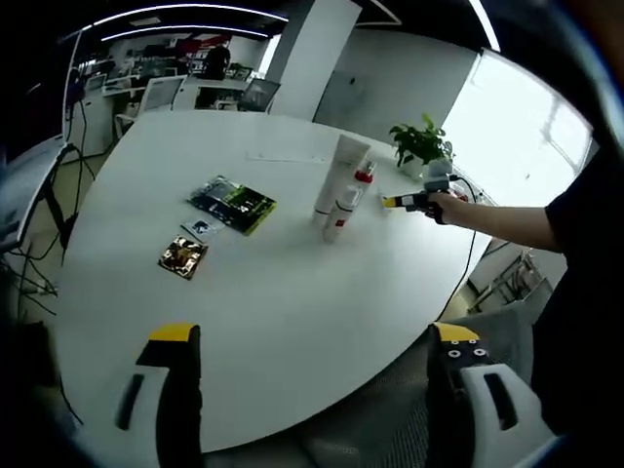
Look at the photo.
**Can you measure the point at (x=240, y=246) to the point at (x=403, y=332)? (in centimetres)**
Best guess: 30.5 cm.

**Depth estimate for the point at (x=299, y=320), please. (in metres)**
Close to 0.260 m.

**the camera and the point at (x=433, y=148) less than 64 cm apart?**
No

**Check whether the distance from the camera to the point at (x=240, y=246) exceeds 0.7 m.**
No

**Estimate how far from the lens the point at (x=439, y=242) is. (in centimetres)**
58.4 cm, roughly.

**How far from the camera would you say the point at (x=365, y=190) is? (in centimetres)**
It's about 38.3 cm away.

